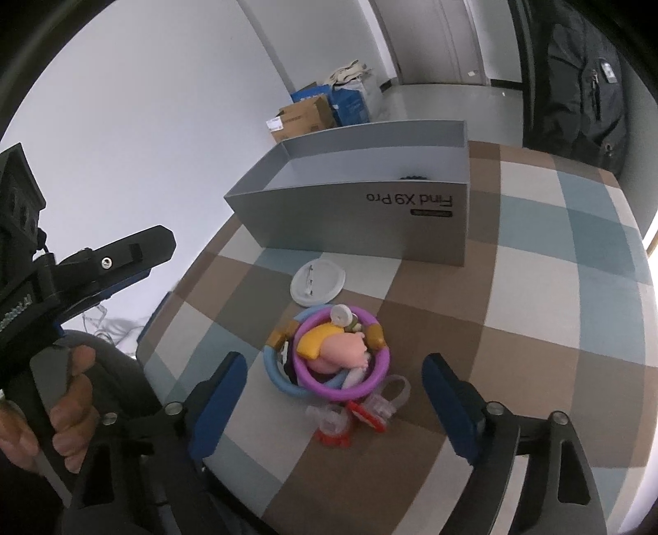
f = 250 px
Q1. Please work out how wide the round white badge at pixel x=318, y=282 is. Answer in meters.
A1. I'd say 0.040 m.

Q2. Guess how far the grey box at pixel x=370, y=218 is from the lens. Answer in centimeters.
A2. The camera is 14.8 cm from the grey box at pixel x=370, y=218.

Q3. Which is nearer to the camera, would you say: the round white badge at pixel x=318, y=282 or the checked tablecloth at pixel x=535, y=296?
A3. The checked tablecloth, it seems.

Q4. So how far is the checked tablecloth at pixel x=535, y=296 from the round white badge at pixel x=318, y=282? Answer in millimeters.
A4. About 146 mm apart.

